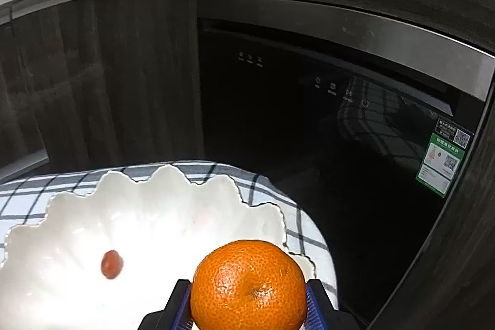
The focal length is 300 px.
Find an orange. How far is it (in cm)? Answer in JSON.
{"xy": [247, 295], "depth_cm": 10.0}
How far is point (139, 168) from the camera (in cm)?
40.1
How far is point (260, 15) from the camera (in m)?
0.421
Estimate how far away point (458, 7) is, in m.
0.187
